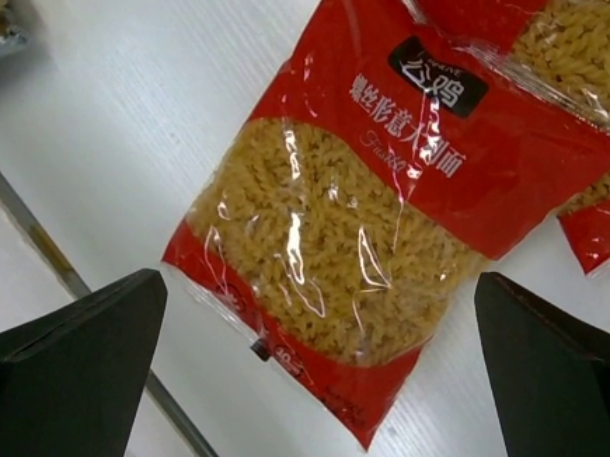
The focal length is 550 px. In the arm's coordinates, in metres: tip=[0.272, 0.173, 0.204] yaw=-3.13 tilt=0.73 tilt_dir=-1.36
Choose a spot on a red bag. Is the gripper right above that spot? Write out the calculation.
Red bag: at (390, 166)
Going straight down, the gripper lands at: (376, 205)
Gap right in the picture ≈ 0.007 m
Gap up in the picture ≈ 0.021 m
Picture right, in the arm's axes = (cos(yaw), sin(yaw)) = (cos(-3.13), sin(-3.13)) = (-1.000, -0.012)
Picture up, in the arm's axes = (-sin(yaw), cos(yaw)) = (0.012, -1.000)
Move = gap right × picture right + gap up × picture up = 0.007 × (-1.000, -0.012) + 0.021 × (0.012, -1.000) = (-0.007, -0.021) m
Target = tip + move = (0.272, 0.173) + (-0.007, -0.021) = (0.265, 0.152) m
Distance to move = √((-0.007)² + (-0.021)²) = 0.022 m
Lined up (within 0.02 m)? 0.022 ≥ 0.02, so no
